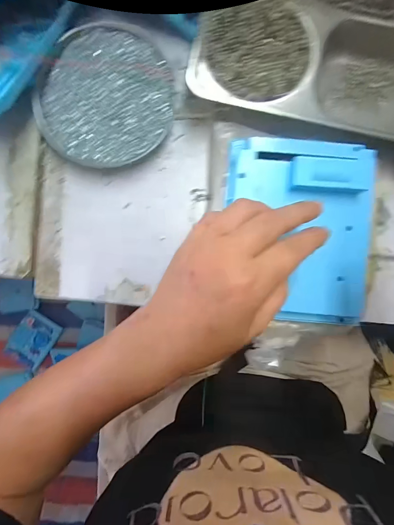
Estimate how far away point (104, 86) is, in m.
0.277
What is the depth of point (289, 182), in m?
0.235
